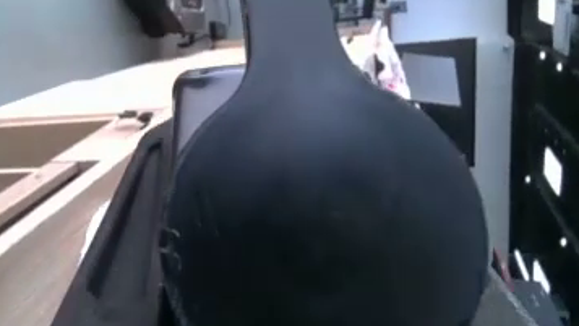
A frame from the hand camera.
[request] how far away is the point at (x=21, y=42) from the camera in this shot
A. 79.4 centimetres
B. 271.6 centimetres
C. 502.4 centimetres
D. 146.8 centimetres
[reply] D
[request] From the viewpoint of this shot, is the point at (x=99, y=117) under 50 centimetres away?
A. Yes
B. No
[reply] B
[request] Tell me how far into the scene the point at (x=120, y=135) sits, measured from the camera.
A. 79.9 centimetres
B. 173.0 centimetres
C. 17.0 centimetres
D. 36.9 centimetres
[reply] A
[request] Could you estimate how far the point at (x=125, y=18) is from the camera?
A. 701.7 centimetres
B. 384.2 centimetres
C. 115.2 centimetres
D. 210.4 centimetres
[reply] D
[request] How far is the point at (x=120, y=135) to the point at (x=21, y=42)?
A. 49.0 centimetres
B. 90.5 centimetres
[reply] B
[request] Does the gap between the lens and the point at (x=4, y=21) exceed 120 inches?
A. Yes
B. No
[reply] B
